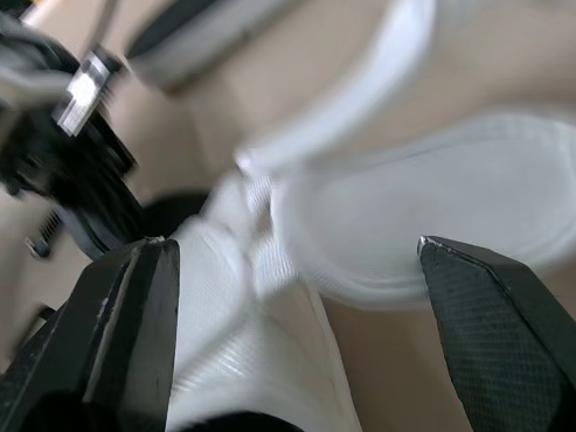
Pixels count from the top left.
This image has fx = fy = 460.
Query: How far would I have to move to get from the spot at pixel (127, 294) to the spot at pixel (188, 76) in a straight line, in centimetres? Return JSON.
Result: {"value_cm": 28.1}
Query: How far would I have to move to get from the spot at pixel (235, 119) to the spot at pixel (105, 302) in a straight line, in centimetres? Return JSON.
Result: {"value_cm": 22.1}
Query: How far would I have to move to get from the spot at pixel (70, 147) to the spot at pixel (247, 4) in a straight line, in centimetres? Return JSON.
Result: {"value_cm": 14.6}
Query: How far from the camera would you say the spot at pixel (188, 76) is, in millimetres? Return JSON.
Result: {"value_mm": 321}
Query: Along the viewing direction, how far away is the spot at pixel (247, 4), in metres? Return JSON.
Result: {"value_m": 0.280}
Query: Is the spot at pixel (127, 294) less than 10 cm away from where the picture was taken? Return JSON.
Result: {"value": true}
